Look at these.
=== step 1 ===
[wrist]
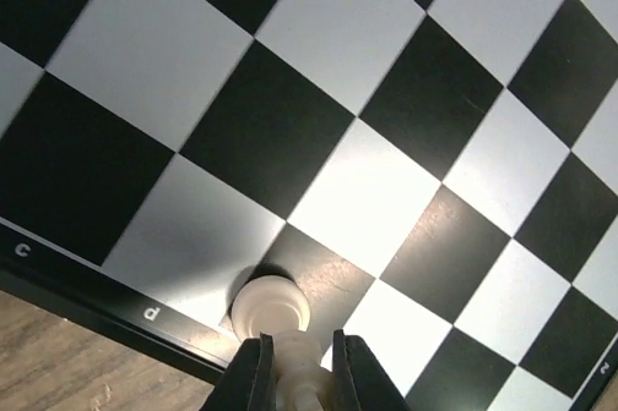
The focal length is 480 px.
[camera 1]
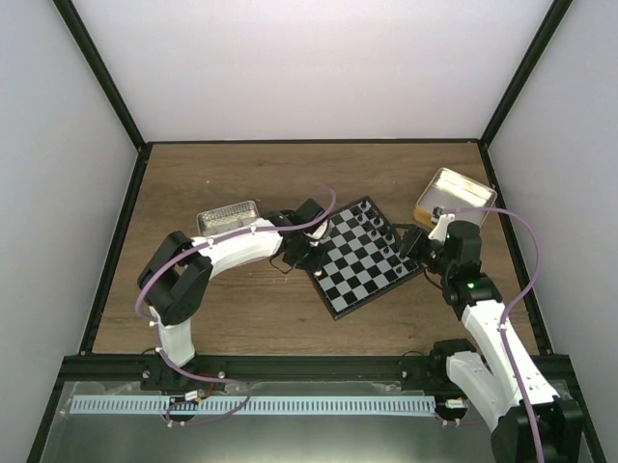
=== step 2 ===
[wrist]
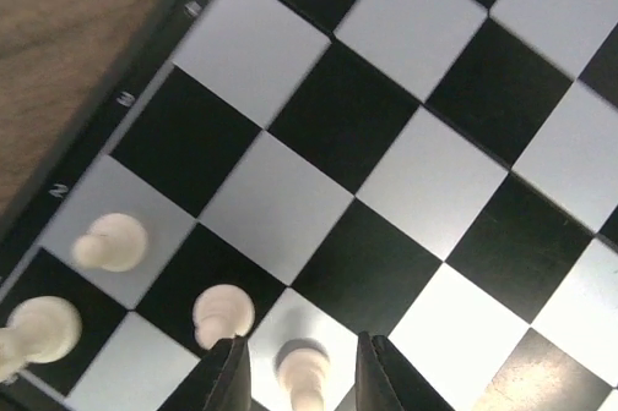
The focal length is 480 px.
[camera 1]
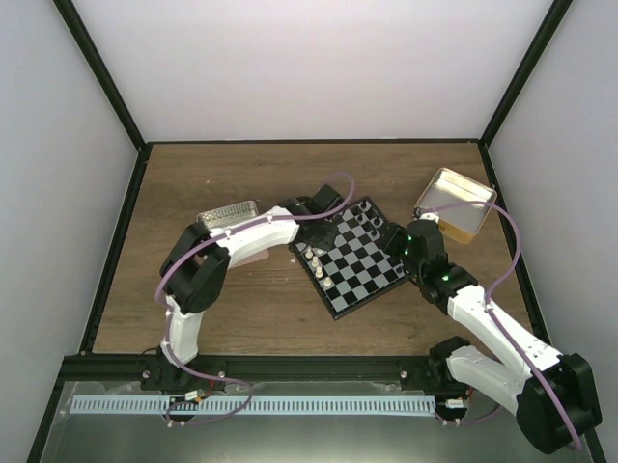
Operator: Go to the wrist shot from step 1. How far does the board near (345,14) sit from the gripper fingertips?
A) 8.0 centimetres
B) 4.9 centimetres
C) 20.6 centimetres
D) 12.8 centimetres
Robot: A
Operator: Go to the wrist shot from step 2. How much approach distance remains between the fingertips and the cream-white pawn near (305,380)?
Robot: 2.3 centimetres
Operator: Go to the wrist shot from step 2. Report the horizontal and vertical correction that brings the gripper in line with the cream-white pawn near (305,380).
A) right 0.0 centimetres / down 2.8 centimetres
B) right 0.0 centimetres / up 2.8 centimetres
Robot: A
